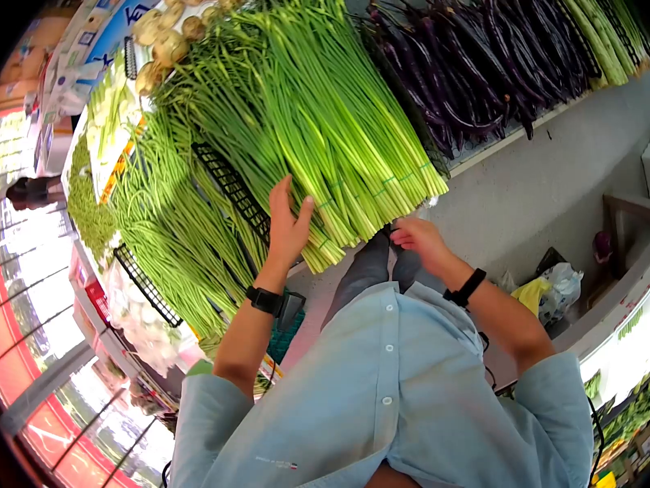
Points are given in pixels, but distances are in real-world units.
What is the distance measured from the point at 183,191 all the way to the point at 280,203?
35.9 centimetres

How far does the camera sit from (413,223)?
0.46 m

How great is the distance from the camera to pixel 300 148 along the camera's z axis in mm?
483

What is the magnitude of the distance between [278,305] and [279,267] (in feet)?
0.22

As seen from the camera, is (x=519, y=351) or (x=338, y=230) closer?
(x=519, y=351)

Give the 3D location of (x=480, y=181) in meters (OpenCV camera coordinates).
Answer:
(0.842, -0.347, 1.143)

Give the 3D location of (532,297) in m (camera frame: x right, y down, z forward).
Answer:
(0.955, 0.247, 0.842)

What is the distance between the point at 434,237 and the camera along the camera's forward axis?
16.83 inches

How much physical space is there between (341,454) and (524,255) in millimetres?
1499

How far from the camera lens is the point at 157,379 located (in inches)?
56.55

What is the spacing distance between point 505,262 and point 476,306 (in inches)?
45.91

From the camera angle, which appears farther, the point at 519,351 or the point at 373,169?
the point at 373,169

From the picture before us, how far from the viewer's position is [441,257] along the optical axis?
39.8 cm

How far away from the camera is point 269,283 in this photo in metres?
0.41

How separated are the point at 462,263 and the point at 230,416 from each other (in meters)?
0.43

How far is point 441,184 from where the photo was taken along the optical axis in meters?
0.49

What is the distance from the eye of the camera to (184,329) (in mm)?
901

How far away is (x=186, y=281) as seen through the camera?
71.9cm

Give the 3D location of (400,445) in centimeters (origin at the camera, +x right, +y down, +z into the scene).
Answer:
(6.4, 18.0, 16.2)

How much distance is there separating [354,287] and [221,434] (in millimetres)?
521

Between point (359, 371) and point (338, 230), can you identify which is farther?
point (338, 230)
